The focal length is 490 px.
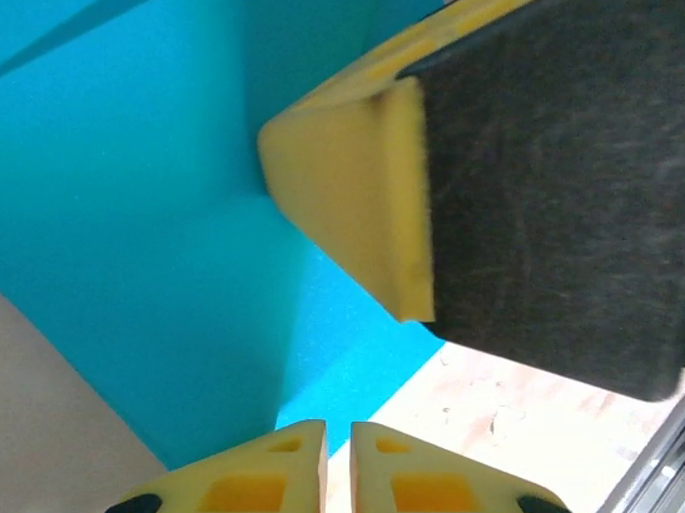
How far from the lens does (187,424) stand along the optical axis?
9.3 centimetres

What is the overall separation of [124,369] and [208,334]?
15mm

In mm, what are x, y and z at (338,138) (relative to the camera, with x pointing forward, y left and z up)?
(63, 1, 15)

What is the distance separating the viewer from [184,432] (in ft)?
0.30

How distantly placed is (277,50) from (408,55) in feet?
0.10

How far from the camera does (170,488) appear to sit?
2.57 inches

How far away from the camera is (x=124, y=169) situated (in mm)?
76

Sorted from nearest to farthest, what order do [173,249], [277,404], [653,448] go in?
1. [173,249]
2. [277,404]
3. [653,448]

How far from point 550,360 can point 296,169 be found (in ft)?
0.15

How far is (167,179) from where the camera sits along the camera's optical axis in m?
0.08

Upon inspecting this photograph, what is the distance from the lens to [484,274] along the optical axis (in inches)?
2.45

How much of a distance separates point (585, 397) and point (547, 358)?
14.0 cm

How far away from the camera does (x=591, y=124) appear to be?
0.165 feet

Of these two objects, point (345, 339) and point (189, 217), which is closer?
point (189, 217)

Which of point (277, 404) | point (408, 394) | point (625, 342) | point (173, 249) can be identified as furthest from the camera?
point (408, 394)

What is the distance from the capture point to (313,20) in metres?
0.09

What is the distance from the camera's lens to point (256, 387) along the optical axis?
100 millimetres

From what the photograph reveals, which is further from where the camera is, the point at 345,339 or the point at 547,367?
the point at 345,339

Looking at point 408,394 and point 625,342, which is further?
point 408,394

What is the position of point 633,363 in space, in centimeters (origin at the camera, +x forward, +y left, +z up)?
(6.3, -3.7, -1.4)

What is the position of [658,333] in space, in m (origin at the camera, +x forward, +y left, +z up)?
(0.060, -0.038, -0.009)

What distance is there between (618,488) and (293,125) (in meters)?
0.24

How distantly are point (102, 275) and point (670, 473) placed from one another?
0.31 metres
